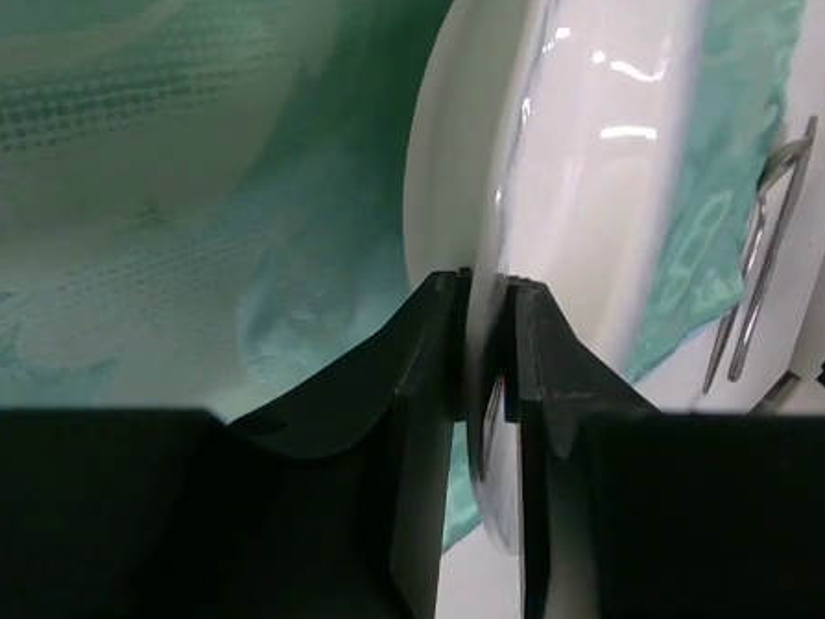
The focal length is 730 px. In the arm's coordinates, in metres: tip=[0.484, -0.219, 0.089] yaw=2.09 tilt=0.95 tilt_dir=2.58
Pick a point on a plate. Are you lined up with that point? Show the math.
Plate: at (615, 115)
Spot straight below the gripper: (407, 255)
Gap right in the picture ≈ 0.121 m
Gap up in the picture ≈ -0.007 m, ignoring height (the point only appears above the landing spot because of the viewpoint)
Picture right, in the arm's axes = (cos(yaw), sin(yaw)) = (cos(2.09), sin(2.09)) = (-0.496, 0.868)
Picture up, in the arm's axes = (-sin(yaw), cos(yaw)) = (-0.868, -0.496)
Move = gap right · picture right + gap up · picture up = 0.121 · (-0.496, 0.868) + (-0.007) · (-0.868, -0.496) = (-0.054, 0.108) m
New position = tip + move = (0.484, -0.219) + (-0.054, 0.108) = (0.430, -0.111) m
Length of the move = √((-0.054)² + 0.108²) = 0.121 m
Lined up (within 0.02 m)? 0.121 ≥ 0.02, so no
